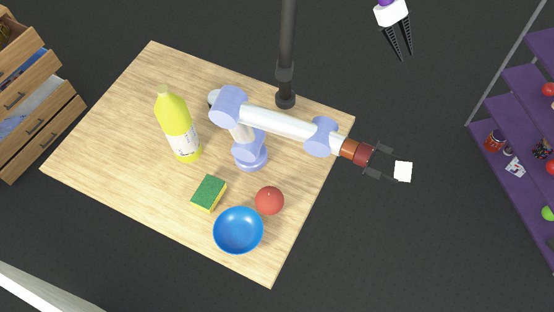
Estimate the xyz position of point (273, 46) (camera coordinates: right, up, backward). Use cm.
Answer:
(-2.2, 72.2, -277.4)

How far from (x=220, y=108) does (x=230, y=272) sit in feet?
3.92

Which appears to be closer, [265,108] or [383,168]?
[265,108]

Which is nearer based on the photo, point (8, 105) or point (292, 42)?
point (292, 42)

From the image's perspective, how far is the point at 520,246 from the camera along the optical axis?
2.05m

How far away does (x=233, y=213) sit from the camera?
1.21 metres

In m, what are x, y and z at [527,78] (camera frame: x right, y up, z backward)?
(1.176, 0.362, -1.972)

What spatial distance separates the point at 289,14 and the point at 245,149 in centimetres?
38.2

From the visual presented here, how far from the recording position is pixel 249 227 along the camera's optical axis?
47.32 inches

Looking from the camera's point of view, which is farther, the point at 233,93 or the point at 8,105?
the point at 8,105

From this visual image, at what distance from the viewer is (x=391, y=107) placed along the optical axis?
8.183ft

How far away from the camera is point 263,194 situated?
117.5 cm

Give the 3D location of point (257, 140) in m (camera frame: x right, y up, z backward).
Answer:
(-0.057, 0.046, -1.217)

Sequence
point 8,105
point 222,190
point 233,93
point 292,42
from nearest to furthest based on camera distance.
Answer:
1. point 233,93
2. point 292,42
3. point 222,190
4. point 8,105

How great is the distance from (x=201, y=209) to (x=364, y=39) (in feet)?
6.48

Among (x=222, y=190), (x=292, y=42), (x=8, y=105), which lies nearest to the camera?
(x=292, y=42)

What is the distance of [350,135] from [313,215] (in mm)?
538

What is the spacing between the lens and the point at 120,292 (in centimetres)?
201.1

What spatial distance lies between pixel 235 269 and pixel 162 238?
1.10m

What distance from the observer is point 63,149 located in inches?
53.66

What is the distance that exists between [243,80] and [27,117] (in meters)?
1.42

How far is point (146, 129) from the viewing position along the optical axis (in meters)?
1.39

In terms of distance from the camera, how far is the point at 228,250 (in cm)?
115.2
